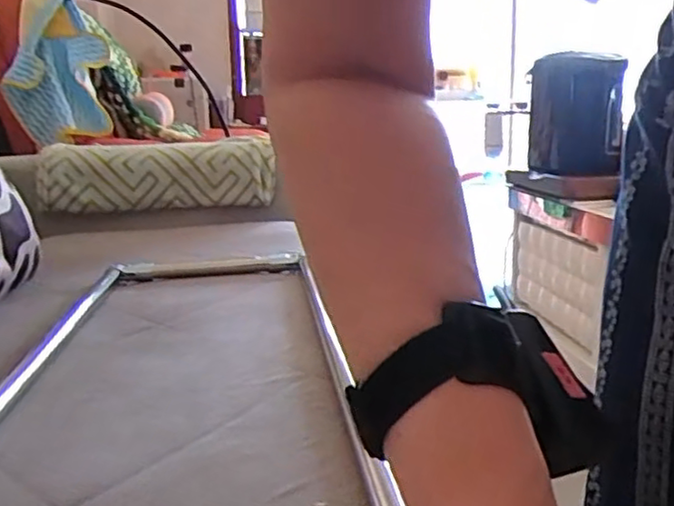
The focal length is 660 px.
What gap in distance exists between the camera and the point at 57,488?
0.468m

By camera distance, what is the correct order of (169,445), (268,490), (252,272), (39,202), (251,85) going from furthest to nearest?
(251,85) > (39,202) > (252,272) > (169,445) > (268,490)

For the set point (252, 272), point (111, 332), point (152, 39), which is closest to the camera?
point (111, 332)

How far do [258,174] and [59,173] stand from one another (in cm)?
42.4

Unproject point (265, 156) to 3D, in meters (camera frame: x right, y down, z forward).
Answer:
(-0.168, -0.225, 1.545)

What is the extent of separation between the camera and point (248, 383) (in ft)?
2.145

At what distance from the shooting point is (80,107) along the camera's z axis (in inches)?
62.04

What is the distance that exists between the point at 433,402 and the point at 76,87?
155.9 centimetres

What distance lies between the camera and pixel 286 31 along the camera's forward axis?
1.044ft

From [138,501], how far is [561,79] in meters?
1.396

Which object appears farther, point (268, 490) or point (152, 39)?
point (152, 39)

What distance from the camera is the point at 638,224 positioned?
0.454 meters

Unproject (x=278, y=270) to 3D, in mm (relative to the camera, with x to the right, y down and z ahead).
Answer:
(-98, 29, 1102)

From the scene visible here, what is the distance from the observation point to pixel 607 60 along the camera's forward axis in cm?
147.8

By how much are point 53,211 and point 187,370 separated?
0.771 meters

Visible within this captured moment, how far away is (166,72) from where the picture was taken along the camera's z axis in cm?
244.4

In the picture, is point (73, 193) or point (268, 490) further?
point (73, 193)

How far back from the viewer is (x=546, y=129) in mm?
1610

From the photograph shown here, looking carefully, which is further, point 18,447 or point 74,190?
point 74,190

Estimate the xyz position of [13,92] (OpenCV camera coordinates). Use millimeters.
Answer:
(-710, -352, 1459)

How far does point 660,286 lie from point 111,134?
1.493 metres

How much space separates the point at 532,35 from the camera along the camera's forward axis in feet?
5.030

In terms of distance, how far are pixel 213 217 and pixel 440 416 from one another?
126.6cm
